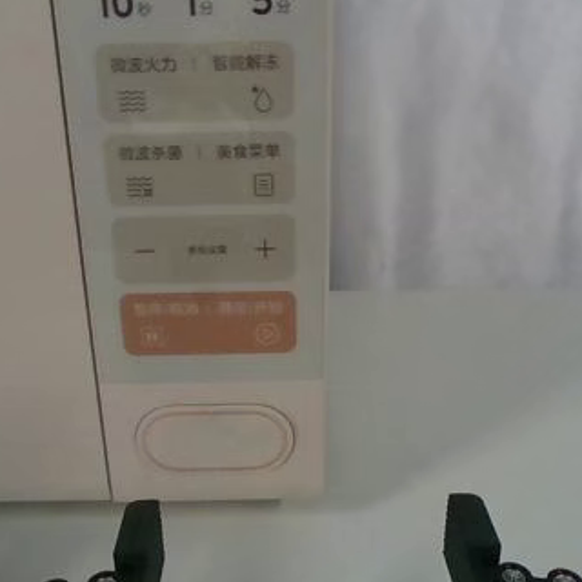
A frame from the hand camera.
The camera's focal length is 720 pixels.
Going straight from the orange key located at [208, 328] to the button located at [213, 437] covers 4 cm.
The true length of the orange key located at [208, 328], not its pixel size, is 6 cm.
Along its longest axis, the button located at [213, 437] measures 6 cm.
